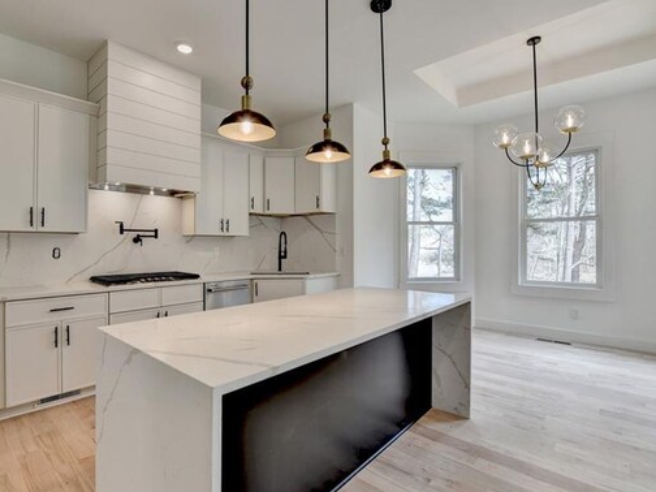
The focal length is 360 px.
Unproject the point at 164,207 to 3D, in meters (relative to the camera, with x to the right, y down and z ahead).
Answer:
(-1.75, -0.41, 3.75)

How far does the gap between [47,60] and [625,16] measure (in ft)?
16.1

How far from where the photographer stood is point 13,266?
9.12 ft

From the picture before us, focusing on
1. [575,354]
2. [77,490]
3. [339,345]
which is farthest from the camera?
[575,354]

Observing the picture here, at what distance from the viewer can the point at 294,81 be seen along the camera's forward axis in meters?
3.71

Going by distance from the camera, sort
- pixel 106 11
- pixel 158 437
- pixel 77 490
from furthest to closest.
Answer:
pixel 106 11, pixel 77 490, pixel 158 437

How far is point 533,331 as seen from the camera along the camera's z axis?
487cm

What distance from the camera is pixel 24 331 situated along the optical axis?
2.43 m

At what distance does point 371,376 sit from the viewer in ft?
7.10

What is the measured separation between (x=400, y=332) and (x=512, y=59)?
3.20m

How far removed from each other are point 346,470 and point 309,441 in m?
0.40

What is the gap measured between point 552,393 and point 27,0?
4.92 meters

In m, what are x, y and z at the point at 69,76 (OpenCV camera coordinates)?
(-2.31, -1.51, 3.10)

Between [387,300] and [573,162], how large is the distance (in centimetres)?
381

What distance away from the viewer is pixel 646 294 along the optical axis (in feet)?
13.9

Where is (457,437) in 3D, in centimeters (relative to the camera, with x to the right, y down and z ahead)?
(83, 124, 238)

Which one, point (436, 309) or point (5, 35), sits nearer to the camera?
point (436, 309)

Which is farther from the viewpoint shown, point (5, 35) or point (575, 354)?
point (575, 354)

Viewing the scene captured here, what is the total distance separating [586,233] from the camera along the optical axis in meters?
4.60

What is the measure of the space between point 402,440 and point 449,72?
3812 mm

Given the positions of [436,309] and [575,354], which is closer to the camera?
[436,309]

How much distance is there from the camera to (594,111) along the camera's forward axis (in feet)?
14.8

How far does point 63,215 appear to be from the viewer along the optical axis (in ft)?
9.28
